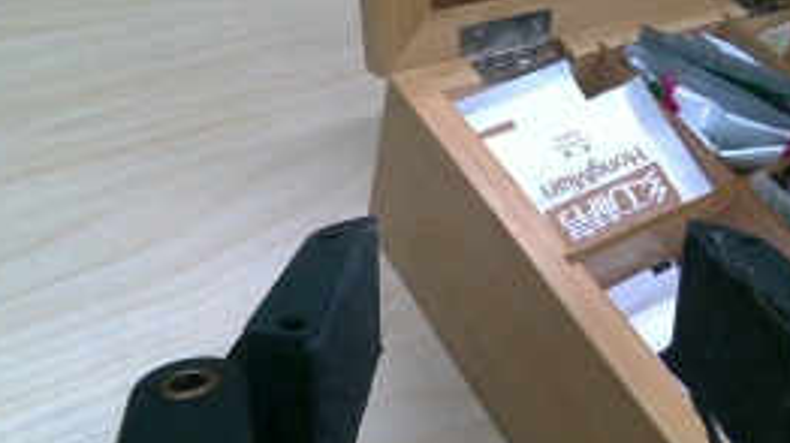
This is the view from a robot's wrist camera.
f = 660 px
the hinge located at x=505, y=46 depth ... 21.8 cm
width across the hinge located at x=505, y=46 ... 2.0 cm
